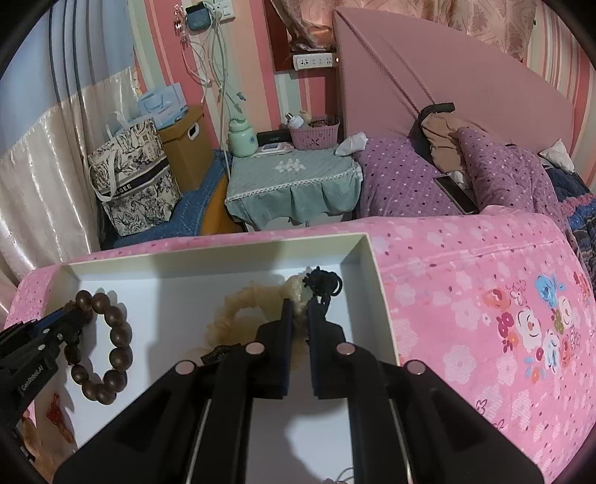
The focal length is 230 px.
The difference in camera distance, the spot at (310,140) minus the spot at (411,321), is 0.688m.
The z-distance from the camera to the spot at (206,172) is 0.849m.
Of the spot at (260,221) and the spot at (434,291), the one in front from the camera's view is the spot at (434,291).
